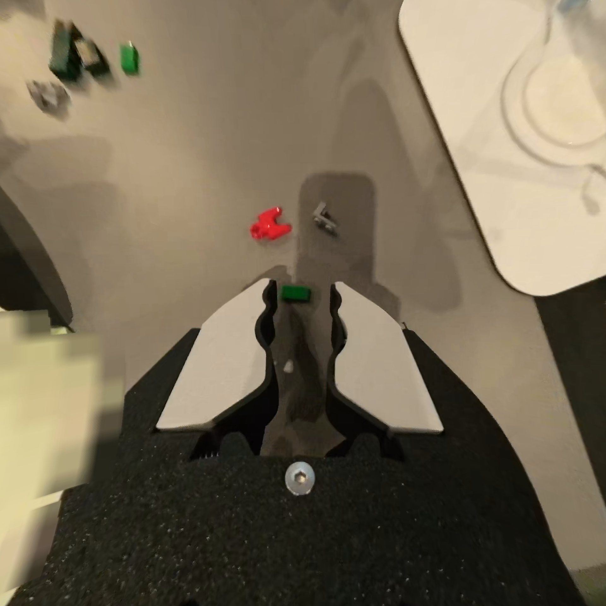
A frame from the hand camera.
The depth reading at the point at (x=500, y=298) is 16.3 centimeters.
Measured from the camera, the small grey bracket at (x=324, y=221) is 15.5 centimeters away.
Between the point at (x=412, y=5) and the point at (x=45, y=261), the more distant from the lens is the point at (x=412, y=5).
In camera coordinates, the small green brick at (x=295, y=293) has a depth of 15.1 centimeters.
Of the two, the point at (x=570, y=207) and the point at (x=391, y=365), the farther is the point at (x=570, y=207).
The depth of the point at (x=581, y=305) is 16.6 centimeters.
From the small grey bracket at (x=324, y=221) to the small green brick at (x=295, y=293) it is 4.7 centimeters.
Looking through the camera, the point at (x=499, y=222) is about 16.4 centimeters away.
